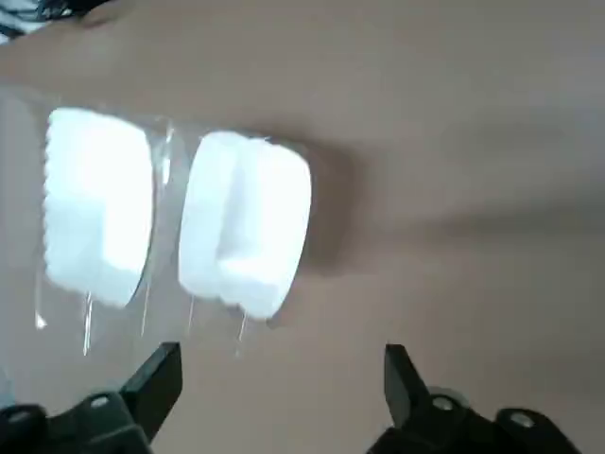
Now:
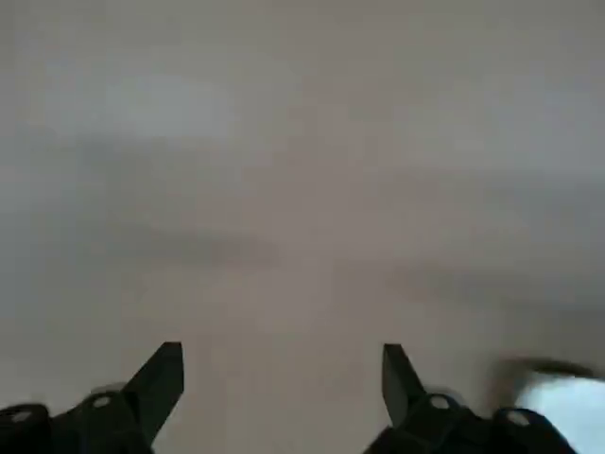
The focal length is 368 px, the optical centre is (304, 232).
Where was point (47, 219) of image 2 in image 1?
[398, 304]
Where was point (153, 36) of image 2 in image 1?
[497, 109]
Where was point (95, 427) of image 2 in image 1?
on the gripper
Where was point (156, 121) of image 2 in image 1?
[510, 188]
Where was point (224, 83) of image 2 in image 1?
[587, 133]
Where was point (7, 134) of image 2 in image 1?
[351, 235]
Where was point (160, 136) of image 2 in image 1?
[516, 201]
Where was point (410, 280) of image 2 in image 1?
out of view
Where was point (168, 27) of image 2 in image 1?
[513, 97]
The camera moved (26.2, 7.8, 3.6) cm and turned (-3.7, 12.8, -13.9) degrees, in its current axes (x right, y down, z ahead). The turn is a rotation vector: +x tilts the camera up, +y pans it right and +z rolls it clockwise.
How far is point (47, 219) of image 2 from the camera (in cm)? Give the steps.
Same point in image 1: (398, 304)
Lens distortion: small
With the camera's turn undone = (398, 304) rotated by (3.7, -12.8, 13.9) degrees = (298, 288)
Shift in x = 298 - 47 = 251 px
Pixels from centre = 298 - 304 = -6 px
Depth = (focal length * move right - pixels from centre * move ahead) / shift = (368 * 26.2 - (-6) * 3.6) / 251 = (9641.6 - (-21.6)) / 251 = 9663.2 / 251 = 38.5 cm
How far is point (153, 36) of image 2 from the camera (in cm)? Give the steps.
Same point in image 1: (497, 109)
Lens distortion: small
With the camera's turn undone = (497, 109) rotated by (3.7, -12.8, 13.9) degrees = (429, 132)
Shift in x = 429 - 153 = 276 px
Pixels from centre = 429 - 304 = 125 px
Depth = (focal length * move right - pixels from centre * move ahead) / shift = (368 * 26.2 - 125 * 3.6) / 276 = (9641.6 - 450) / 276 = 9191.6 / 276 = 33.3 cm
